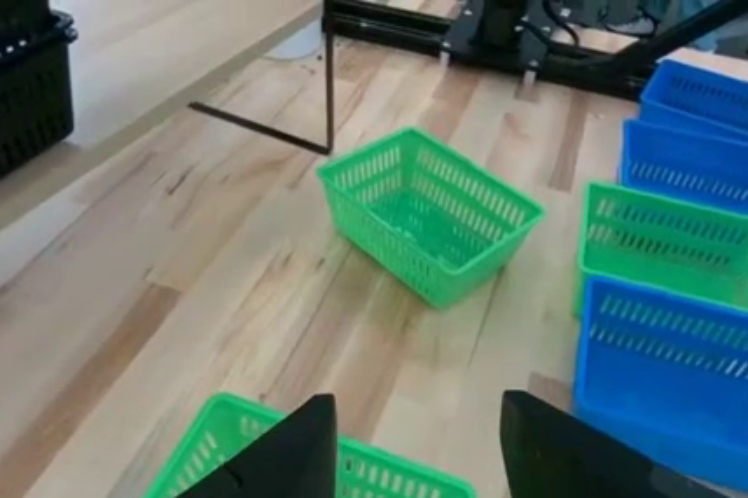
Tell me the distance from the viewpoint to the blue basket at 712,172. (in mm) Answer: Its depth is about 538 millimeters.
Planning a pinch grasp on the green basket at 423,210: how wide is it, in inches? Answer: 6.1 inches
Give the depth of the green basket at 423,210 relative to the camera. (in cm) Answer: It's roughly 51.8 centimeters from the lens.
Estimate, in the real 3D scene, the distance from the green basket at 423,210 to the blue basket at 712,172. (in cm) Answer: Close to 28.3 centimeters.
